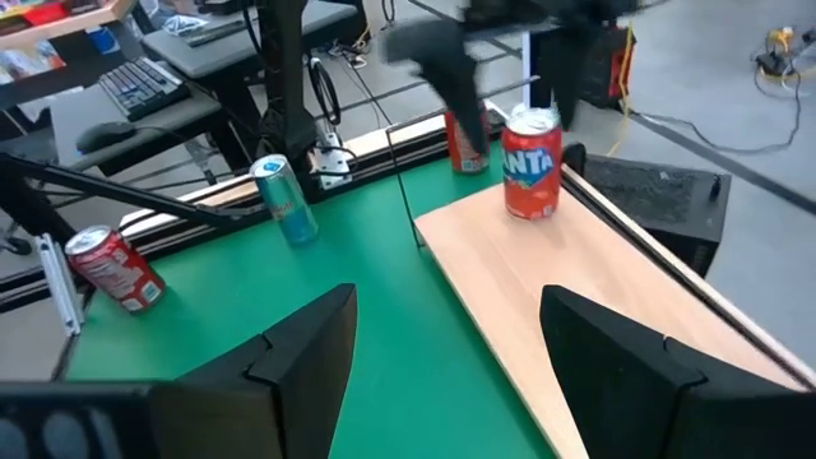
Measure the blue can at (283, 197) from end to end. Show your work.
Actual span ≈ 14.0 cm
Edge pixels: (265, 157), (305, 244)
Apparent span = √((305 − 265)² + (244 − 157)²) = 96 px
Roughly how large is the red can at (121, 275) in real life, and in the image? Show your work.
Actual span ≈ 13.1 cm
Edge pixels: (78, 232), (151, 304)
Apparent span = √((151 − 78)² + (304 − 232)²) = 103 px
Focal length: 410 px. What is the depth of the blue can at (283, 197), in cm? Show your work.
Depth = focal length × actual span ÷ apparent span = 410 × 14.0 ÷ 96 = 59.8 cm
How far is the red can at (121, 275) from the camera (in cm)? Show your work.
Depth = focal length × actual span ÷ apparent span = 410 × 13.1 ÷ 103 = 52.1 cm
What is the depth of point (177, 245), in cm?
68.3
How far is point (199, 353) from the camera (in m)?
0.52
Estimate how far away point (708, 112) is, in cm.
217.3
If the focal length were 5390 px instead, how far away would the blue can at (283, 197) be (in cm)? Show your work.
Depth = focal length × actual span ÷ apparent span = 5390 × 14.0 ÷ 96 = 786.0 cm
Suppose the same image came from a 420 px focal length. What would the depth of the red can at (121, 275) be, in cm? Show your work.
Depth = focal length × actual span ÷ apparent span = 420 × 13.1 ÷ 103 = 53.4 cm
